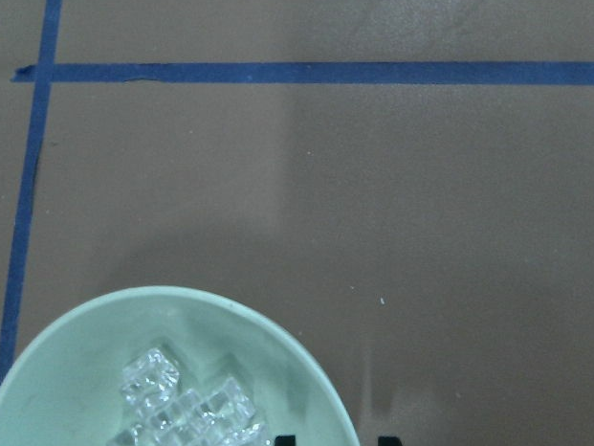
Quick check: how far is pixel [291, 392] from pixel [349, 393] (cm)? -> 2.5
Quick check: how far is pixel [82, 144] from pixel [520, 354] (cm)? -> 22.4
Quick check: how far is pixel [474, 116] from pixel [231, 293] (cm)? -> 13.2
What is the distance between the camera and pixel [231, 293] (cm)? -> 20.2
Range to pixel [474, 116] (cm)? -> 18.9
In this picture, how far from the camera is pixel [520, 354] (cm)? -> 17.7
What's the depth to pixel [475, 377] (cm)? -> 17.9
